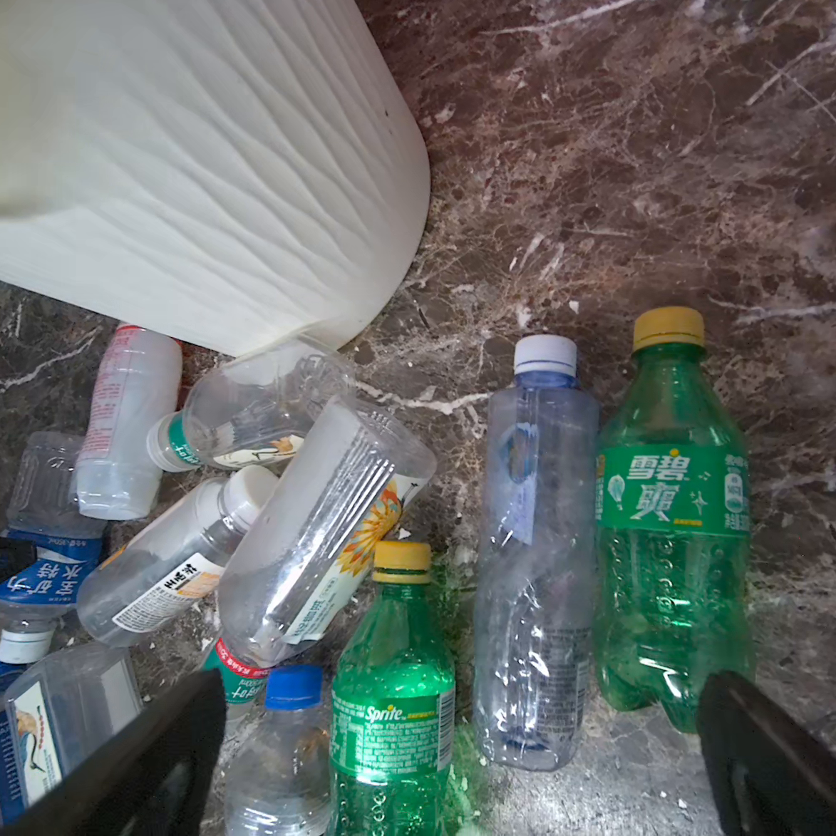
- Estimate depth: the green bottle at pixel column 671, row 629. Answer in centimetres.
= 18.4
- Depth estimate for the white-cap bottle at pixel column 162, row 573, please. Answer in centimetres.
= 29.8
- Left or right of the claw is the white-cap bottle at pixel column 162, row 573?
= left
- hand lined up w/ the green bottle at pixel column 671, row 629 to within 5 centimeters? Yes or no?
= no
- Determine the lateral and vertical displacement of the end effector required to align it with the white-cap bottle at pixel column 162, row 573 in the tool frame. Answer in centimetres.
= left 18.5 and down 12.4
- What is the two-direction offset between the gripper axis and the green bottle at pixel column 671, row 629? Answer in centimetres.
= right 8.1 and down 6.1
